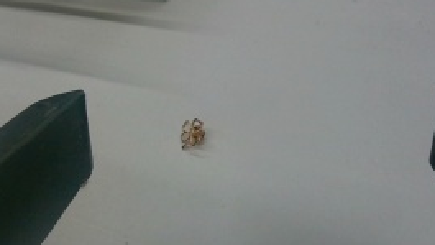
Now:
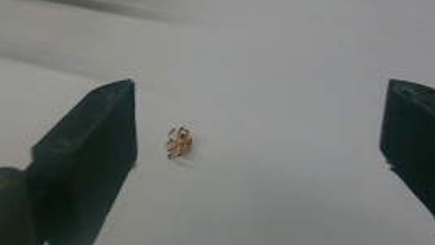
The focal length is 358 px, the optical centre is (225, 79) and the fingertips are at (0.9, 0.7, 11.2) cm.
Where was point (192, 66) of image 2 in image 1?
[204, 67]
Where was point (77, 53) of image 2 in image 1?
[95, 58]
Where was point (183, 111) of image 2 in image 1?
[196, 106]
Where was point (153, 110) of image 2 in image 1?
[168, 107]
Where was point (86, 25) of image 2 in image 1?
[103, 34]
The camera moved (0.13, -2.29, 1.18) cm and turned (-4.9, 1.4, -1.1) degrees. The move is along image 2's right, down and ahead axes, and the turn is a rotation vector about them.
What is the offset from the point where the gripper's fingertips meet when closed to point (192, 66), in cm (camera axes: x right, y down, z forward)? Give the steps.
Same point in image 1: (204, 67)
Lens distortion: small
Without the rotation = (204, 67) rotated by (4.9, -1.4, 1.1) degrees = (196, 36)
Shift in y = 36 - 66 = -30 px
Pixels from centre = 36 - 79 = -43 px
Depth = (focal length × move down - pixels from centre × move ahead) / shift = (358 × (-2.29) - (-43) × 1.18) / (-30) = (-819.82 - (-50.74)) / (-30) = -769.08 / (-30) = 25.6 cm
Right of the camera = (x - centre x) × depth / focal length = (192 - 225) × 25.6 / 358 = -2.4 cm
Down from the camera = (y - centre y) × depth / focal length = (66 - 79) × 25.6 / 358 = -0.9 cm
Offset = (right, down, depth) - fingertips = (-2.4, -0.9, 25.6) - (0.9, 0.7, 11.2) = (-3.3, -1.6, 14.4) cm
If I closed now, would that point be between the fingertips? no
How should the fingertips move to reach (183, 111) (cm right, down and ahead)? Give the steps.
Same point in image 1: (196, 106)
Lens distortion: small
Without the rotation = (196, 106) rotated by (4.9, -1.4, 1.1) degrees = (187, 75)
Shift in y = 75 - 111 = -36 px
Pixels from centre = 75 - 79 = -4 px
Depth = (focal length × move down - pixels from centre × move ahead) / shift = (358 × (-2.29) - (-4) × 1.18) / (-36) = (-819.82 - (-4.72)) / (-36) = -815.1 / (-36) = 22.6 cm
Right of the camera = (x - centre x) × depth / focal length = (183 - 225) × 22.6 / 358 = -2.7 cm
Down from the camera = (y - centre y) × depth / focal length = (111 - 79) × 22.6 / 358 = 2.0 cm
Offset = (right, down, depth) - fingertips = (-2.7, 2.0, 22.6) - (0.9, 0.7, 11.2) = (-3.6, 1.3, 11.4) cm
If I closed now, would that point be between the fingertips? no
